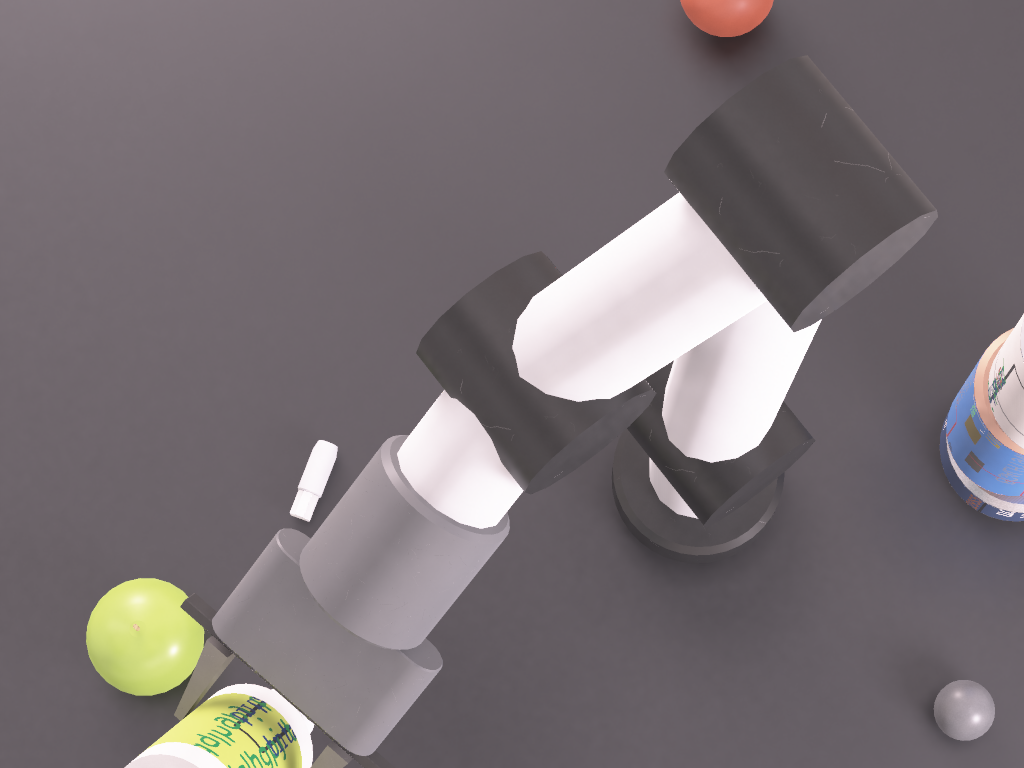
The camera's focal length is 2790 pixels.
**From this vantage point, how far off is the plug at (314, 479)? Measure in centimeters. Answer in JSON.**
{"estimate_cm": 159}

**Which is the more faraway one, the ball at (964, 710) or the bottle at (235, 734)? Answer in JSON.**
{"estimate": "ball"}

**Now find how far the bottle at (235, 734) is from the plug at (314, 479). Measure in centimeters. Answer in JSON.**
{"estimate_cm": 30}

